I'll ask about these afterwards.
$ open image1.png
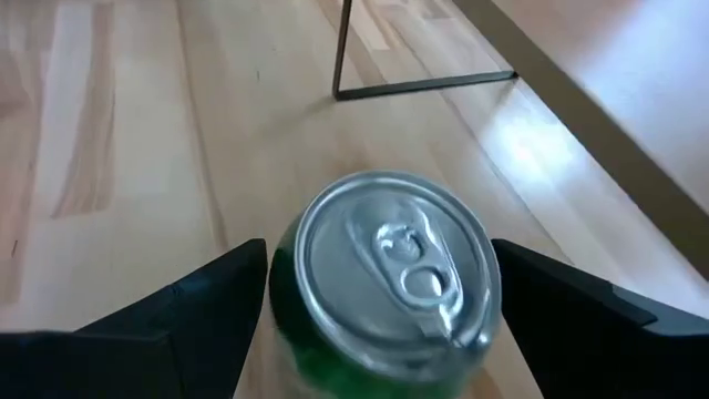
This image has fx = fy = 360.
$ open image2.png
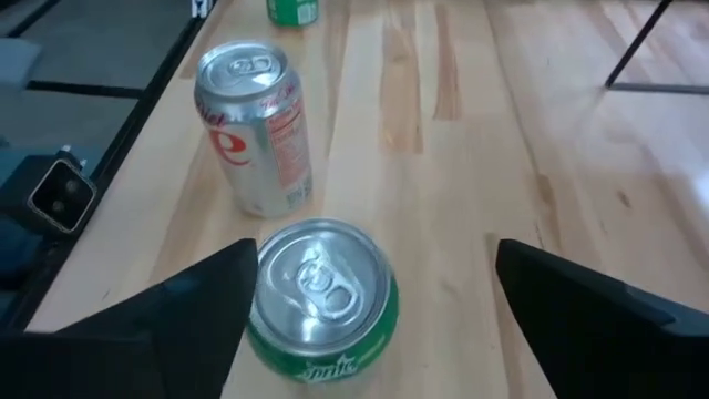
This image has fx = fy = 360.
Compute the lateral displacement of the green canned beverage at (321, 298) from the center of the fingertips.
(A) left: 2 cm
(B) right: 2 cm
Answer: (A)
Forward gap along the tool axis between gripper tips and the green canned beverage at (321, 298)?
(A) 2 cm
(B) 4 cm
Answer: (A)
